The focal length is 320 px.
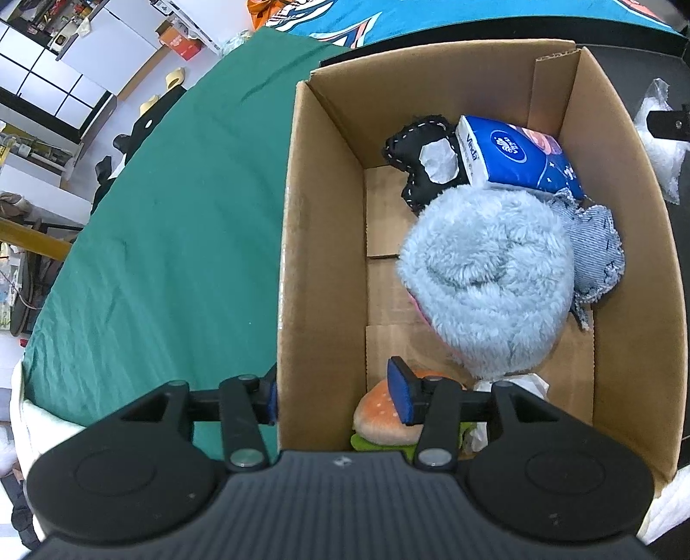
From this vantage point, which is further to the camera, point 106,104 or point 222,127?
point 106,104

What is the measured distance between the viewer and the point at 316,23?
0.318 m

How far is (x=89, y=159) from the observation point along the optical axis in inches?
71.14

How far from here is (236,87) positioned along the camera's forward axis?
348mm

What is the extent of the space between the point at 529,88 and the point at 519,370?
0.488 ft

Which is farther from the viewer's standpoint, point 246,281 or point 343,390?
point 246,281

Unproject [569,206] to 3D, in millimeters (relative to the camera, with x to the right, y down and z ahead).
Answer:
(114, -41, 127)

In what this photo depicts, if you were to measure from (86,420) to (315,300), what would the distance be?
1.637ft

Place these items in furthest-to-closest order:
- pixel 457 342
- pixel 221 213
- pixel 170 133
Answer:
pixel 170 133
pixel 221 213
pixel 457 342

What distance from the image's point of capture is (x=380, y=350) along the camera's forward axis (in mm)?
187

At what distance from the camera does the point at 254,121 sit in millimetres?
313

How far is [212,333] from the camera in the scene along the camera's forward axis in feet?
0.885

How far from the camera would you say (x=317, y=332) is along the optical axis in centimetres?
13.4

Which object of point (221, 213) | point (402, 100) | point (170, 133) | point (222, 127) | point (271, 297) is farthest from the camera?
point (170, 133)

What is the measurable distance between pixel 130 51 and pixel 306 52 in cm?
237.2

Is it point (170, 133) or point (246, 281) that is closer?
point (246, 281)

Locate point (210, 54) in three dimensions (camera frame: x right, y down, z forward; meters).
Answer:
(-0.712, -1.269, 1.294)

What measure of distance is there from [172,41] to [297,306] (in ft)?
6.759

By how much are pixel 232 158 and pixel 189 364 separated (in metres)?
0.216

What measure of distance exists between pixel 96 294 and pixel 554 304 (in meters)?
0.551

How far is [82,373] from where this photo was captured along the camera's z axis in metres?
0.385

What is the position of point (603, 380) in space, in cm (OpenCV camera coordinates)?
(14.0, 5.0, 12.3)

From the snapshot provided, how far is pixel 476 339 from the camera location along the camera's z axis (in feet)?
0.386
